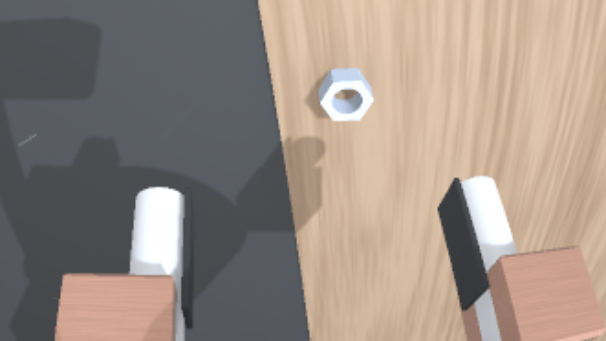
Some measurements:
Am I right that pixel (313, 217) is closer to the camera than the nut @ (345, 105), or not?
Nope.

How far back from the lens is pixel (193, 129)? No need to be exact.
Approximately 0.20 meters.

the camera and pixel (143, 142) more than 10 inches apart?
Nope.

